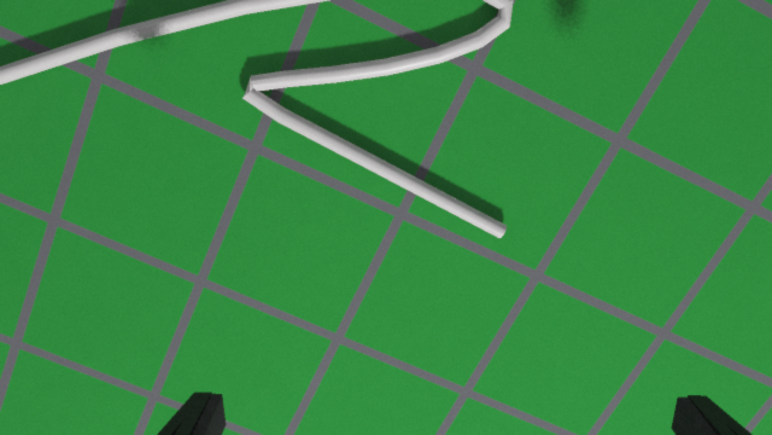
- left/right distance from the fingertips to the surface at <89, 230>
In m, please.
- Left by 0.093 meters.
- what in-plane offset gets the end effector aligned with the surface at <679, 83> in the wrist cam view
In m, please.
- Right by 0.060 meters; up by 0.056 meters.
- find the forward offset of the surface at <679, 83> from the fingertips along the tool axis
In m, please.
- ~0.054 meters.
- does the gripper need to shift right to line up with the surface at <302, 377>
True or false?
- False.
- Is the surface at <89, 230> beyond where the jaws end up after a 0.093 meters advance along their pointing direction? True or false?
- False.
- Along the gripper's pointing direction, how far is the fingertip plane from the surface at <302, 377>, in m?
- ~0.051 meters.
